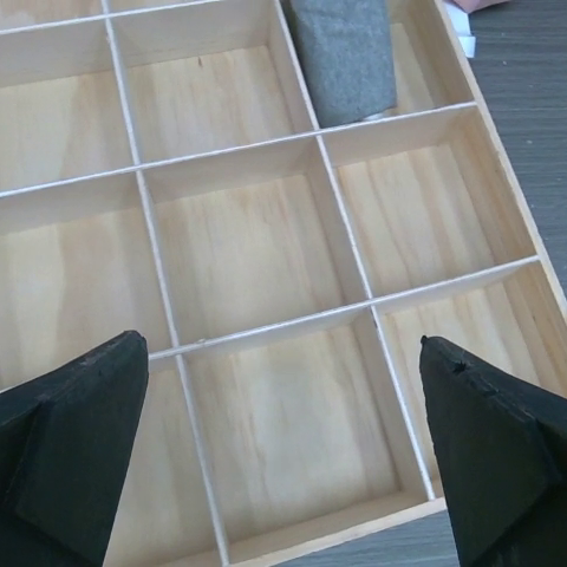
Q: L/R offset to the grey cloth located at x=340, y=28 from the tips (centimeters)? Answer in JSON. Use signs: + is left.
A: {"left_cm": -3.4}
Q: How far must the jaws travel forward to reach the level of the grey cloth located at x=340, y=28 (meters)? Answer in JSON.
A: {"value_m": 0.241}
